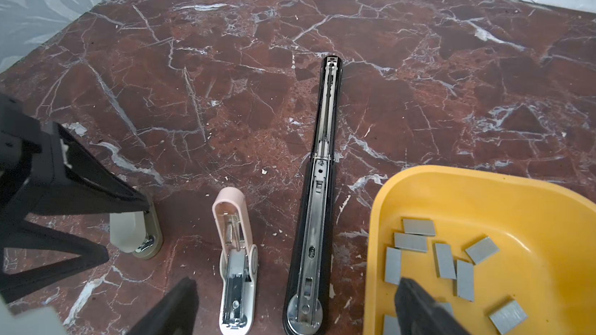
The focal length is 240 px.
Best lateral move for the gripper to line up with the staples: right.
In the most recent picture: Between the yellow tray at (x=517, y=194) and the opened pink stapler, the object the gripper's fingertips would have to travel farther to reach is the yellow tray.
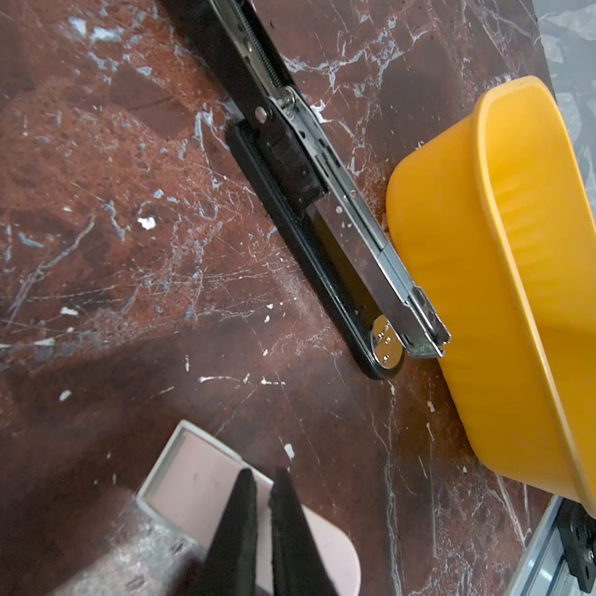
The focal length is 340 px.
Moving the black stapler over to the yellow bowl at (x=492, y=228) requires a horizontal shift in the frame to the right.
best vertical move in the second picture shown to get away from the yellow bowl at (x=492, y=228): down
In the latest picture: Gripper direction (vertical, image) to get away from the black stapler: down.
